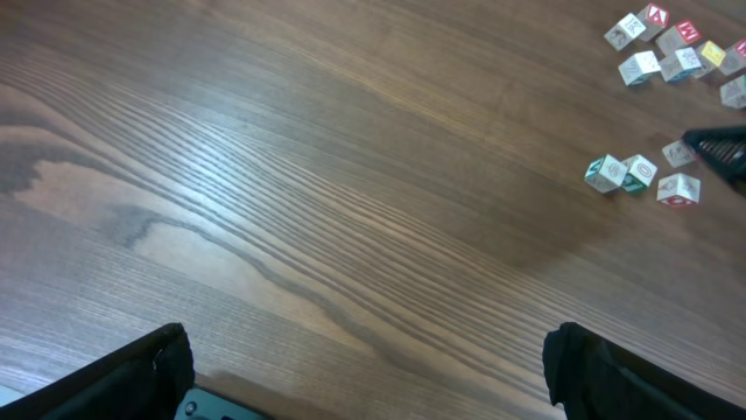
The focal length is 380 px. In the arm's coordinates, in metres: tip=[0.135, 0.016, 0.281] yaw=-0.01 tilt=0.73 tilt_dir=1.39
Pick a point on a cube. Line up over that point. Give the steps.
Cube: at (604, 174)
Going straight down, the gripper lands at: (327, 319)
Gap right in the image ≈ 0.310 m
Gap up in the image ≈ 0.163 m
Image right, in the arm's axes = (cos(yaw), sin(yaw)) = (cos(-0.01), sin(-0.01)) = (1.000, -0.010)
Image up, in the arm's axes = (-sin(yaw), cos(yaw)) = (0.010, 1.000)
Move = gap right × image right + gap up × image up = 0.310 × (1.000, -0.010) + 0.163 × (0.010, 1.000) = (0.312, 0.160) m
Target = tip + move = (0.135, 0.016) + (0.312, 0.160) = (0.447, 0.176) m
Distance to move = √(0.312² + 0.160²) = 0.351 m
Lined up before moving (within 0.02 m)? 0.351 ≥ 0.02, so no
